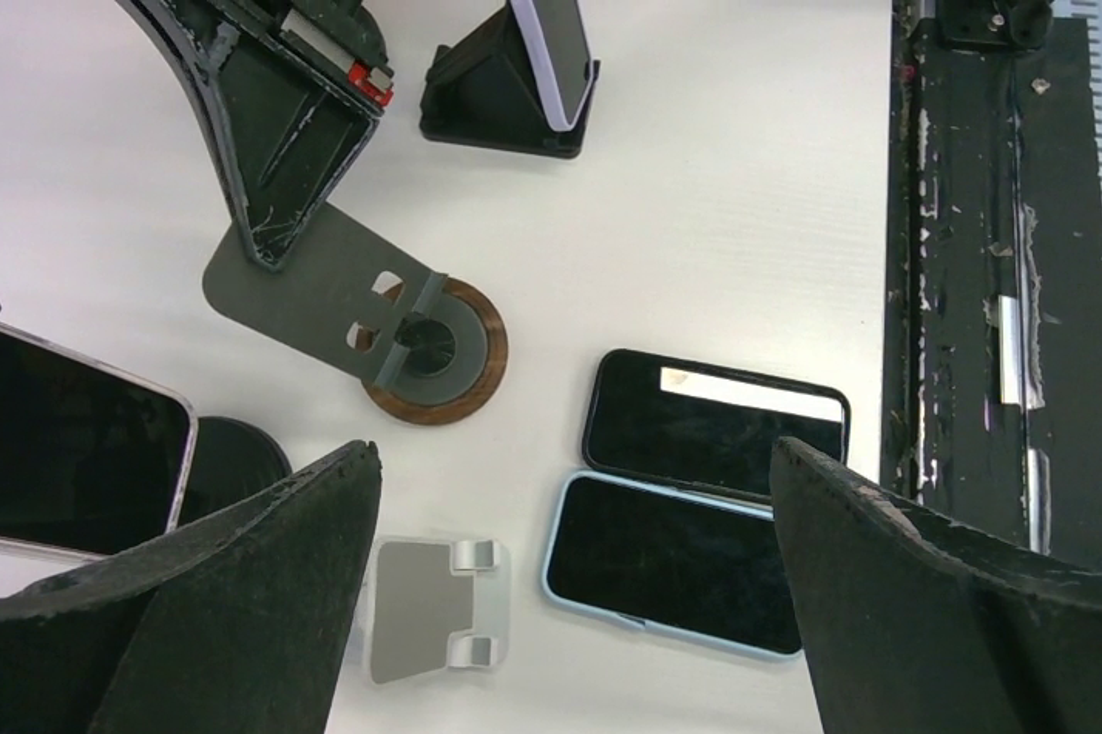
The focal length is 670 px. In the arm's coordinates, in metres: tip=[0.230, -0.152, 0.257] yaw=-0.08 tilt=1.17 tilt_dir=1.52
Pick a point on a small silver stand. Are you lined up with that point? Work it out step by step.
Small silver stand: pixel (426, 629)
Where the gripper would land, going straight down: (615, 525)
Gap right in the picture: about -0.090 m
Gap up in the picture: about -0.051 m
Picture right, in the arm's axes = (cos(yaw), sin(yaw)) = (cos(-0.08), sin(-0.08)) = (0.997, -0.080)
Picture up, in the arm's axes = (-sin(yaw), cos(yaw)) = (0.080, 0.997)
Move = gap right * picture right + gap up * picture up = -0.090 * (0.997, -0.080) + (-0.051) * (0.080, 0.997) = (-0.094, -0.044) m
New position = tip + move = (0.230, -0.152) + (-0.094, -0.044) = (0.136, -0.196) m
Distance to move = sqrt((-0.094)^2 + (-0.044)^2) = 0.104 m
Lined up (within 0.02 m)? 0.104 >= 0.02, so no
